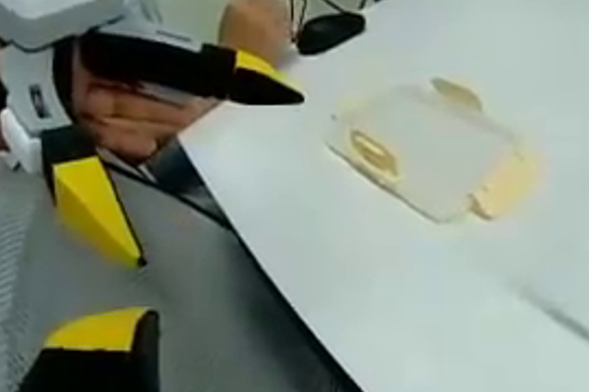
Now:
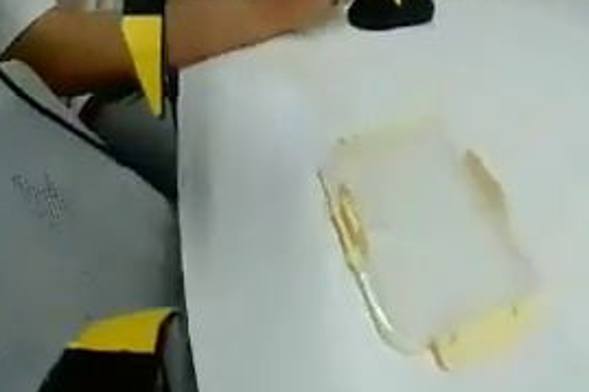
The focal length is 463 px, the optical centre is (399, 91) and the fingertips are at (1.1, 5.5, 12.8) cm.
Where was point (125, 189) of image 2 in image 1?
[192, 224]
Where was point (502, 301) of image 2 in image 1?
[506, 158]
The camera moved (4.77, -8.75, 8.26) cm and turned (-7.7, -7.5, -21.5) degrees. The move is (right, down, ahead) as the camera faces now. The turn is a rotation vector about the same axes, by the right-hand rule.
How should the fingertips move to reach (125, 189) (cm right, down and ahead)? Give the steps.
Same point in image 1: (192, 224)
Lens distortion: too large to triangulate
Depth ≈ 28.9 cm
Right of the camera ≈ -19.9 cm
Down from the camera ≈ 7.1 cm
From the fingertips = (right, down, depth) - fingertips = (-19.9, 7.1, 28.9) - (1.1, 5.5, 12.8) = (-21.0, 1.6, 16.1) cm
Between the fingers? no
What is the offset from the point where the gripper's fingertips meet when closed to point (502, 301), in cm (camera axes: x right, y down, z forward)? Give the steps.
Same point in image 1: (506, 158)
Lens distortion: too large to triangulate
Depth ≈ 26.3 cm
Right of the camera ≈ 6.4 cm
Down from the camera ≈ 13.1 cm
From the fingertips = (right, down, depth) - fingertips = (6.4, 13.1, 26.3) - (1.1, 5.5, 12.8) = (5.3, 7.6, 13.5) cm
Between the fingers? no
